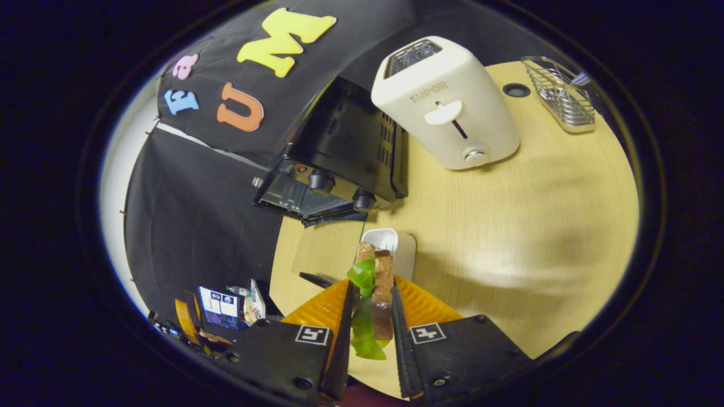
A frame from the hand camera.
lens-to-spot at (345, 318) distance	3.2 inches
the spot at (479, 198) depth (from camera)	7.9 inches
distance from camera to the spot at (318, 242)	17.5 inches
